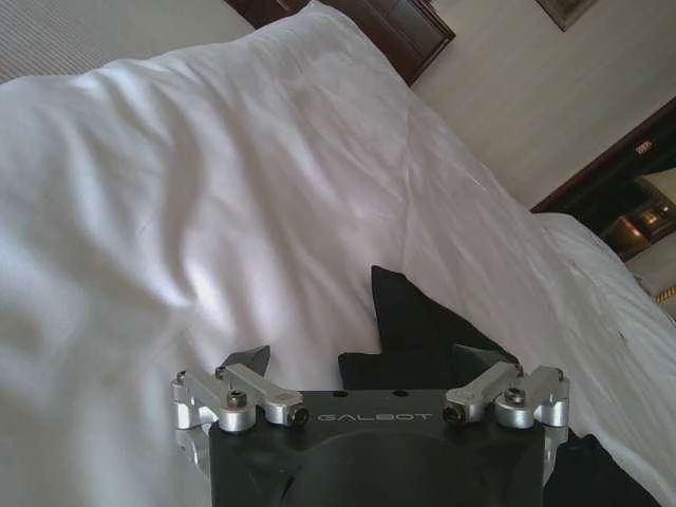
Q: how about the spot at 526,25, is it farther than 4000 mm from the camera
Return a boolean.
A: False
Q: What's the range from the camera to the spot at 216,86 (millimeters)? Tell me briefly.
A: Estimated at 385 mm.
Q: Where along the depth axis is the spot at 40,174, counting from the camera (millimeters)? Answer in a sentence.
A: The camera is 194 mm from the spot at 40,174.
Q: Determine the additional camera distance of the spot at 276,98 over the spot at 148,453. [millimeters] Tell me briefly.
A: Roughly 297 mm.
Q: camera-to-spot at 466,87 minus camera-to-spot at 125,480 (millimeters)? Tell me briefly.
A: About 3006 mm further away.
